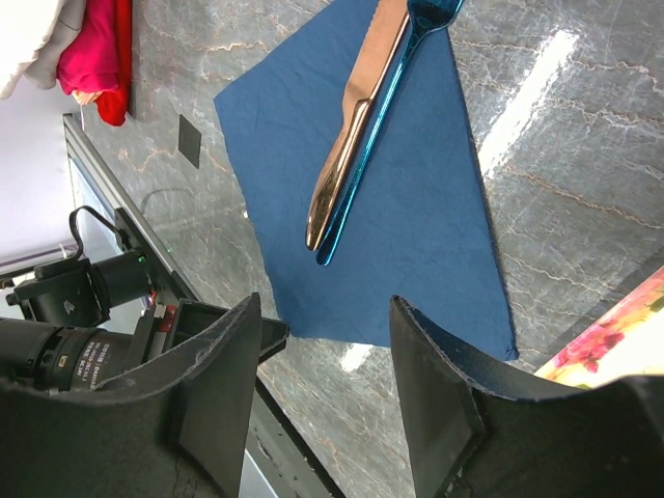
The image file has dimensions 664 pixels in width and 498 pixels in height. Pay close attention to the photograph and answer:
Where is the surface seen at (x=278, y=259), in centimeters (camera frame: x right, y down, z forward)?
(-4.1, 0.8, 32.5)

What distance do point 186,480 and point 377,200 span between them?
184mm

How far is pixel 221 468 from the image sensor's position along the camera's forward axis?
0.095 meters

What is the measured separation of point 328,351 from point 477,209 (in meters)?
0.174

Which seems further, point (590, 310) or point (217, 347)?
point (590, 310)

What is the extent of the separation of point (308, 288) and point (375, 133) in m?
0.134

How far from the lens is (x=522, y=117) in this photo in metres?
0.167

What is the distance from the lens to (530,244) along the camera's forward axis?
0.180 metres

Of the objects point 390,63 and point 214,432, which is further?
point 390,63

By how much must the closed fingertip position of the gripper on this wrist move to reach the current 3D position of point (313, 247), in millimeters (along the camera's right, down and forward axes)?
(-9, -23, 132)

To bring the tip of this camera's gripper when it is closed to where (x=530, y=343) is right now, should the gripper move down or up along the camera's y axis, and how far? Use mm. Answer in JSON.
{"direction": "down", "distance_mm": 25}

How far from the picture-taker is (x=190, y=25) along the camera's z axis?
317 millimetres

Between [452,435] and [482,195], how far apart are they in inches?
5.42

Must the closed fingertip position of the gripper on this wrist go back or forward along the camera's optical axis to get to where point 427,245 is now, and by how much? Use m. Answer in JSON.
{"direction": "forward", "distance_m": 0.069}

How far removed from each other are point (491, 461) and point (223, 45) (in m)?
0.314

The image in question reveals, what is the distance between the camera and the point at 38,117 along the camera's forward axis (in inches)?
24.45

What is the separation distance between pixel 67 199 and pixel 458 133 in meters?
0.787

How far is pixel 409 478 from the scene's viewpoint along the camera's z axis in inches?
11.55

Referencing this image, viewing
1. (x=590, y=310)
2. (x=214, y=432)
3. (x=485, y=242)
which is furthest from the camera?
(x=485, y=242)

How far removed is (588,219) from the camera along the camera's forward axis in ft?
0.527

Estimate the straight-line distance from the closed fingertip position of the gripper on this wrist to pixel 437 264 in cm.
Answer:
9.2

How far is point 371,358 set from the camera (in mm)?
282

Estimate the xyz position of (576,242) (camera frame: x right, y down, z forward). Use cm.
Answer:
(10.2, -0.3, 16.6)

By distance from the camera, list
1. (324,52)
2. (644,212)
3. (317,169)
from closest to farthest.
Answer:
(644,212)
(324,52)
(317,169)

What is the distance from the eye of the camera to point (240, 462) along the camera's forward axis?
0.372 ft

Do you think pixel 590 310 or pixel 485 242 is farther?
pixel 485 242

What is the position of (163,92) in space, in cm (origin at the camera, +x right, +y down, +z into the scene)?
(-15.8, -14.9, 38.2)
